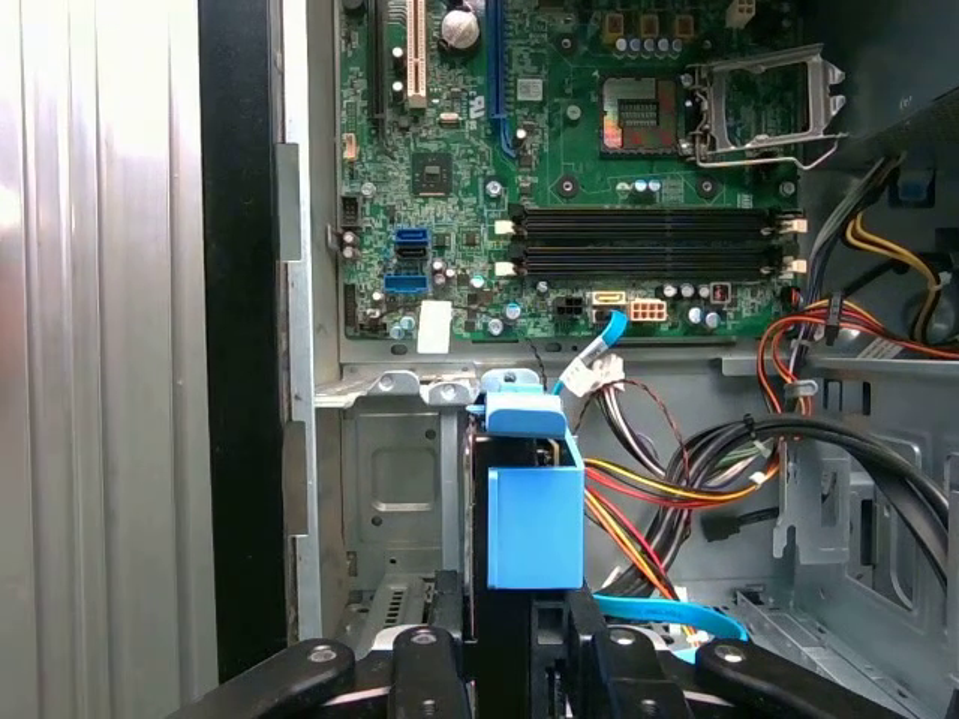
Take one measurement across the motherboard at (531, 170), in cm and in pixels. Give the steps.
Real size ≈ 24.4 cm
Opposite edges: (340, 170), (797, 170)
Size in the image = 797 - 340 = 457 px
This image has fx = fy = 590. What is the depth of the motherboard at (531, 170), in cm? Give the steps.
Distance from the camera = focal length * real size / size in the image = 590 * 24.4 / 457 = 31.5 cm
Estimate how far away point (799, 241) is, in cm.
32.2
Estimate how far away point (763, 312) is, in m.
0.32
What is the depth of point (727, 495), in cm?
26.6
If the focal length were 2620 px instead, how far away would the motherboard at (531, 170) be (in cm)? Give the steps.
Distance from the camera = focal length * real size / size in the image = 2620 * 24.4 / 457 = 139.9 cm
